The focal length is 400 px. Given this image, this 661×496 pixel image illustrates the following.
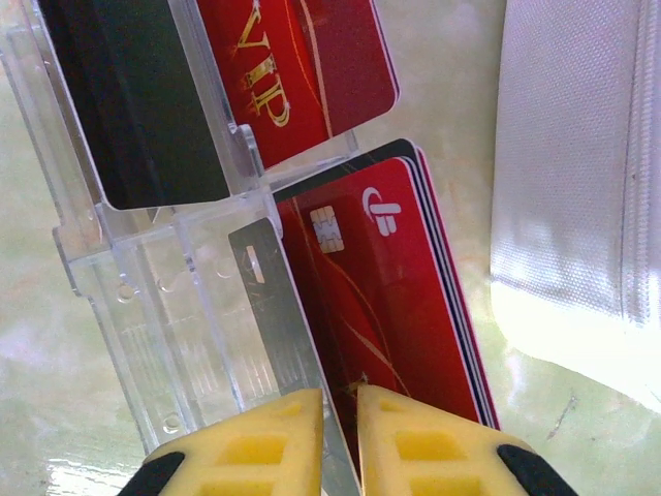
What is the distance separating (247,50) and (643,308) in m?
0.134

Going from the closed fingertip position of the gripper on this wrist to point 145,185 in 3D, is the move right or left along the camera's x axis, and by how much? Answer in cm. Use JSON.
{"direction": "left", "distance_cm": 4.8}

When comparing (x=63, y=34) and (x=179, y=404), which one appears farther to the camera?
(x=179, y=404)

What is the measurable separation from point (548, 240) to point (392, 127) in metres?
0.085

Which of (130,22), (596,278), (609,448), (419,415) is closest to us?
(419,415)

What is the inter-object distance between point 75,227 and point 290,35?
0.442ft

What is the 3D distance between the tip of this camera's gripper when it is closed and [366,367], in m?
0.012

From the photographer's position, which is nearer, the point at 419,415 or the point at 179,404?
the point at 419,415

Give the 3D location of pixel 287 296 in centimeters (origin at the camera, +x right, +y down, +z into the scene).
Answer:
(-1.1, 1.2, 10.1)

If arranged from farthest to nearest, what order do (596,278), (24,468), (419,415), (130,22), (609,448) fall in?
(609,448), (24,468), (596,278), (130,22), (419,415)

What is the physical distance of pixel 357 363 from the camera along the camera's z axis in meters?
0.102

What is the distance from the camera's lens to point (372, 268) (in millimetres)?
89

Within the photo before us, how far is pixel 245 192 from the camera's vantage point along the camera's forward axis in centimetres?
11.2

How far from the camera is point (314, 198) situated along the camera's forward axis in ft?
0.314

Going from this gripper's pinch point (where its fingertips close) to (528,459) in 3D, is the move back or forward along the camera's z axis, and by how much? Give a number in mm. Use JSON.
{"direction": "back", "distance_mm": 32}

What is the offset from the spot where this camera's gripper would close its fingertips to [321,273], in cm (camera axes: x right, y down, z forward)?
(-0.5, -3.0, 0.9)

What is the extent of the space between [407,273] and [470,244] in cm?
12.9

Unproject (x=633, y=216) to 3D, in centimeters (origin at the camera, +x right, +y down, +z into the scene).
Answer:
(9.3, -1.0, 12.4)

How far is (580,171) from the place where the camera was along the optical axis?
144 mm

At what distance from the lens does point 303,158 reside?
9.6 cm

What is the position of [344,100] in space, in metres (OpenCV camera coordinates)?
(0.002, -0.031, 0.084)

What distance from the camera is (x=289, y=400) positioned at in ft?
0.270

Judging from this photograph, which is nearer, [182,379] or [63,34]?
[63,34]

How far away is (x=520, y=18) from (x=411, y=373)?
177 mm

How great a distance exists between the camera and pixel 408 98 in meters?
0.192

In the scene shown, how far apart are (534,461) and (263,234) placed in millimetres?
72

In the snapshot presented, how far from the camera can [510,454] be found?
6.1cm
